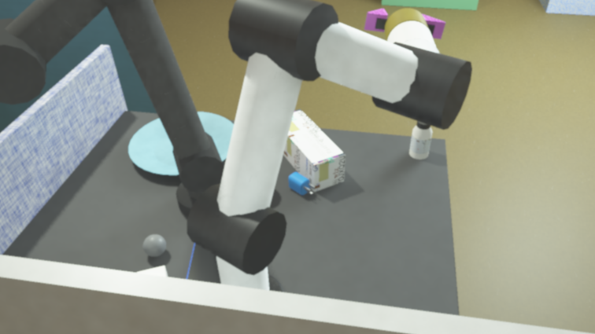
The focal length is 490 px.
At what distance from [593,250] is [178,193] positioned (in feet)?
4.82

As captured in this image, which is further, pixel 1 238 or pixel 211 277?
pixel 1 238

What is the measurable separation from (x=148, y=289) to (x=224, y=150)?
75.4 cm

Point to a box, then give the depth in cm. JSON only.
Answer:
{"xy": [313, 153], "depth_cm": 99.8}

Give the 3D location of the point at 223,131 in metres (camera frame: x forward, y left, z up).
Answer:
(1.170, 0.175, 0.083)

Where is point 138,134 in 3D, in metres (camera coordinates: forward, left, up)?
(1.150, 0.366, 0.074)

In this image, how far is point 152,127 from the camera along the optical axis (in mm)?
1177

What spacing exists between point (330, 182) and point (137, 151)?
0.44m

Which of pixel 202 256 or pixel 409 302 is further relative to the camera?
pixel 202 256

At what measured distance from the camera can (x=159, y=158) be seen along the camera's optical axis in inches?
43.58

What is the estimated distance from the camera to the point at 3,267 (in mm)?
389

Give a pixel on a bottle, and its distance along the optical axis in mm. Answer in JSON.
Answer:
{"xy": [420, 141], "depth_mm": 1062}

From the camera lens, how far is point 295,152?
104.1 cm

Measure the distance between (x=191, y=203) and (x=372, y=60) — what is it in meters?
0.50

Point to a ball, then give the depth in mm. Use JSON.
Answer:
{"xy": [154, 245], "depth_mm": 861}

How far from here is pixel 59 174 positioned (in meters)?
1.04

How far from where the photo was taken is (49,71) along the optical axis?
6.316ft

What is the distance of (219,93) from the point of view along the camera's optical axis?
256.6cm

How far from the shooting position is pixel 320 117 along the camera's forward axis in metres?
2.37

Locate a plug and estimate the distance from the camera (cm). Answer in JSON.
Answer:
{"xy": [300, 184], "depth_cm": 98.6}
